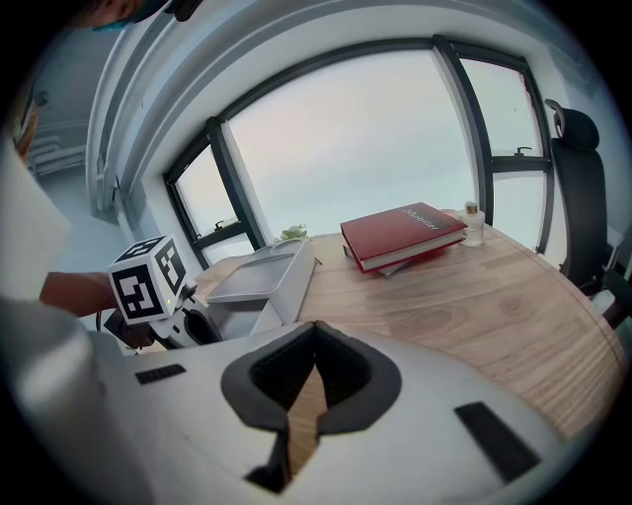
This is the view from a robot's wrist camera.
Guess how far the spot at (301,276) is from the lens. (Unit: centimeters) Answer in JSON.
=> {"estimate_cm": 32.8}
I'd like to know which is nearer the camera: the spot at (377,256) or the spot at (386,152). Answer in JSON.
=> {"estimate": "spot at (377,256)"}
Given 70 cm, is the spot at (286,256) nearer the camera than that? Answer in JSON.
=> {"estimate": true}
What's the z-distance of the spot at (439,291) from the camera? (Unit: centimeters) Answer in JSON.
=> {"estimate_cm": 20.2}
